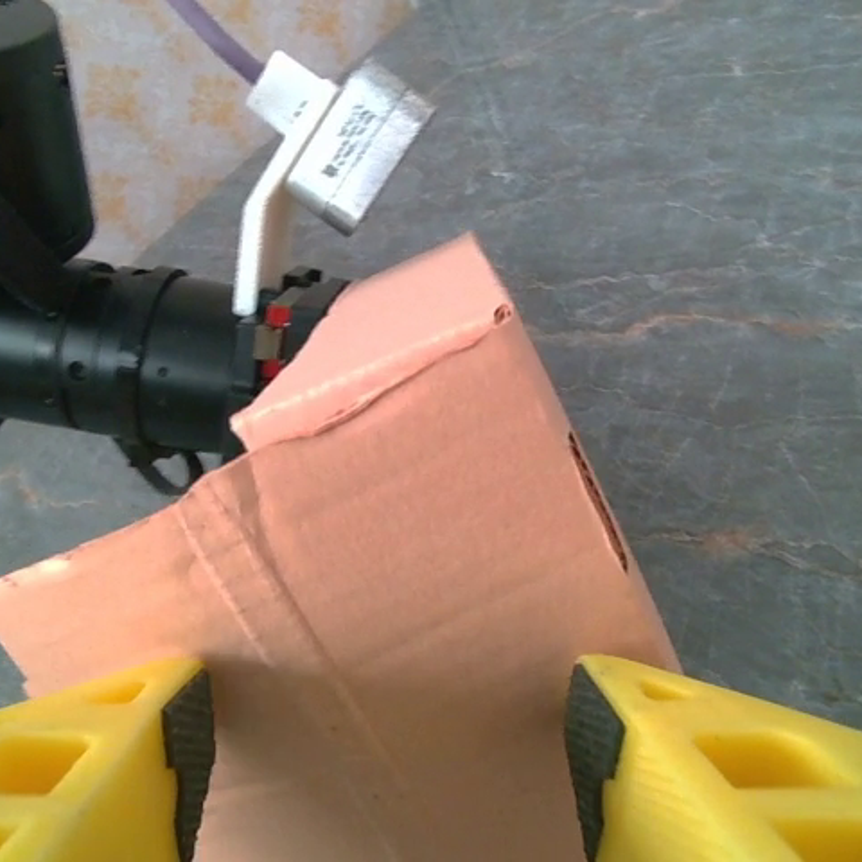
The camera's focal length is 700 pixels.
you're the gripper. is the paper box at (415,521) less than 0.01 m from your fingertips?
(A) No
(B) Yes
(A) No
